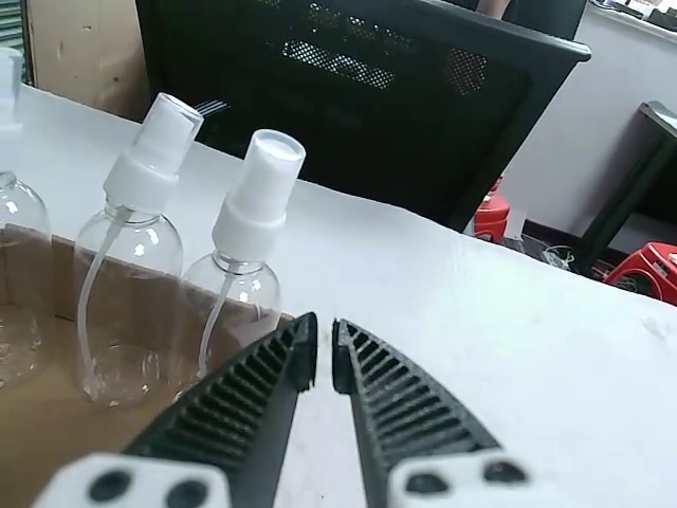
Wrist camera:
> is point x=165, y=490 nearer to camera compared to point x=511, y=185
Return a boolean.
true
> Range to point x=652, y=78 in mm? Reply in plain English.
Its depth is about 1474mm.
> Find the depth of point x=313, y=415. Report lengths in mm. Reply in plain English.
Looks like 272mm.
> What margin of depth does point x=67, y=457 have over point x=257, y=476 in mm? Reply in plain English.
134mm, approximately.
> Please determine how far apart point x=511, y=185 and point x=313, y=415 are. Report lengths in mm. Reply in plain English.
It's about 1646mm.
